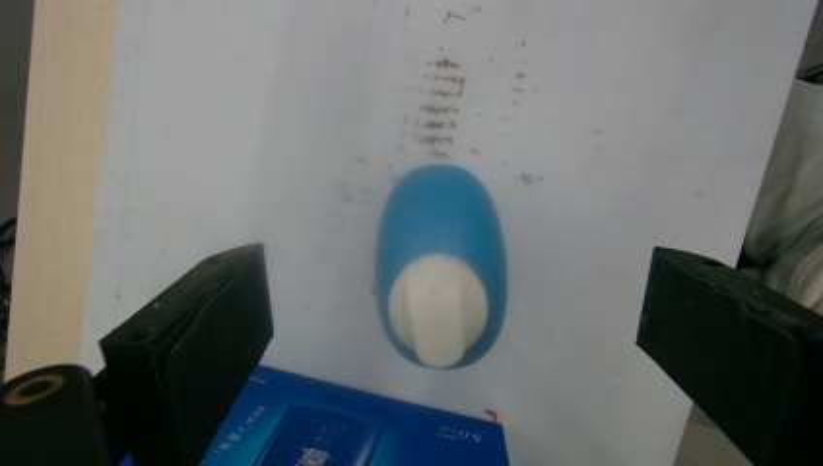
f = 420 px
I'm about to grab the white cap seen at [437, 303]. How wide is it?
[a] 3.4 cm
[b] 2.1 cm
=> [a]
